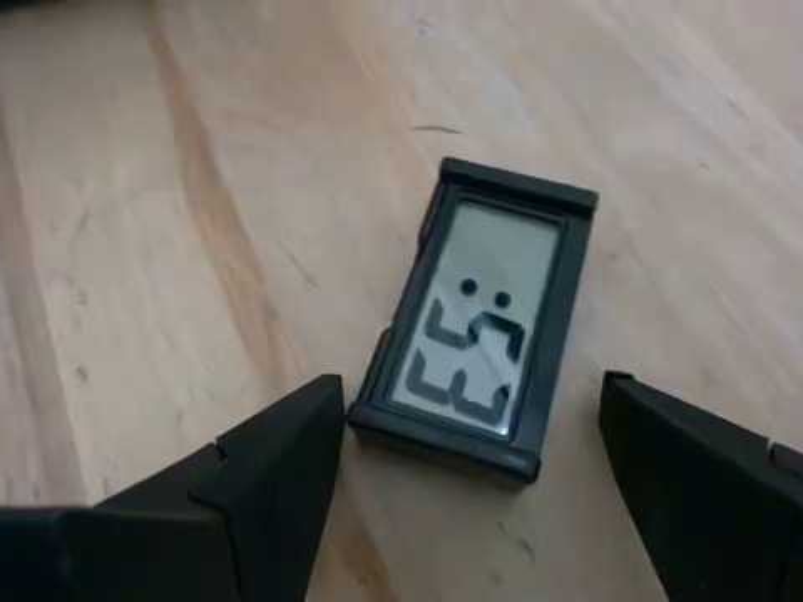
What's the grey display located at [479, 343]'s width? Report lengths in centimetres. 3.2 centimetres.
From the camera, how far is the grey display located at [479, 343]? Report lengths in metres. 0.102 metres.
